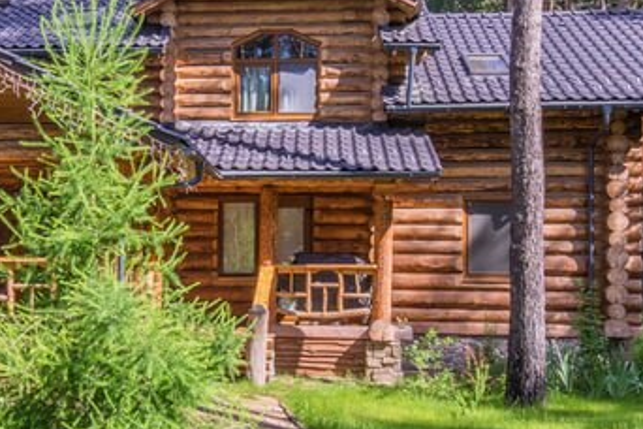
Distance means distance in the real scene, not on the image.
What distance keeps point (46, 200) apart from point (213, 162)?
8.97 metres

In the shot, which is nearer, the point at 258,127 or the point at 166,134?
the point at 166,134

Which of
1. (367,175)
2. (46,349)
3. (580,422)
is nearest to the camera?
(46,349)

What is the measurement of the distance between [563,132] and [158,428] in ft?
41.1

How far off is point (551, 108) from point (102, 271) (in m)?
11.5

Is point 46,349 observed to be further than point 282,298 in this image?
No

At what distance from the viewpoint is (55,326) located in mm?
4953

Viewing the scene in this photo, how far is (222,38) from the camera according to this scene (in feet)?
52.7

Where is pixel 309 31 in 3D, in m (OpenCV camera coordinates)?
(-0.24, -3.20, 16.14)

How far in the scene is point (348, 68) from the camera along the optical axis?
636 inches

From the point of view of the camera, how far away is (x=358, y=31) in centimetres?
1616

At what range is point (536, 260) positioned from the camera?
1203cm

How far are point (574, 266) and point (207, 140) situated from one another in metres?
6.51

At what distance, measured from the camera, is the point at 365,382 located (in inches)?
543

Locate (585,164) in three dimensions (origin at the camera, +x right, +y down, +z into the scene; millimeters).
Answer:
(4369, -822, 16046)

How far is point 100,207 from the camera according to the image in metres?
5.00

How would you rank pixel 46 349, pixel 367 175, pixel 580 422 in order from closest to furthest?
pixel 46 349
pixel 580 422
pixel 367 175

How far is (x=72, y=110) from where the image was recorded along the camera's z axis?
5.24 m

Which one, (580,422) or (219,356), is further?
(580,422)

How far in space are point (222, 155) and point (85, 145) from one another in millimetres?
9286

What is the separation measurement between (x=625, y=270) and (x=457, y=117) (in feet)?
12.1

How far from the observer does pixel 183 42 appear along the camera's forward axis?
16031 mm

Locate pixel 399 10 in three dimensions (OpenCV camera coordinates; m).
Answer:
(1.32, -3.53, 16.26)
